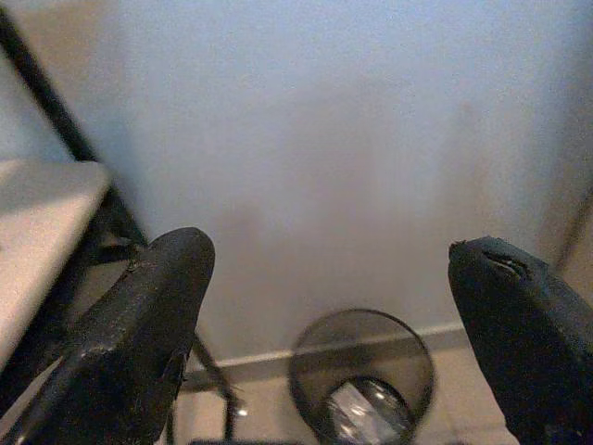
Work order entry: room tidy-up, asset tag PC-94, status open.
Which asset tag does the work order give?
The work order gives the asset tag PC-94.

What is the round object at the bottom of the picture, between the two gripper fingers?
A dark mesh wastebasket

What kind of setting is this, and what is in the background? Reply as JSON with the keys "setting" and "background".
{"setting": "indoors, in a room", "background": "plain pale wall"}

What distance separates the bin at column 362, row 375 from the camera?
880 mm.

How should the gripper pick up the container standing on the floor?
Grip it gently by the rim and keep it upright so that nothing inside spills out.

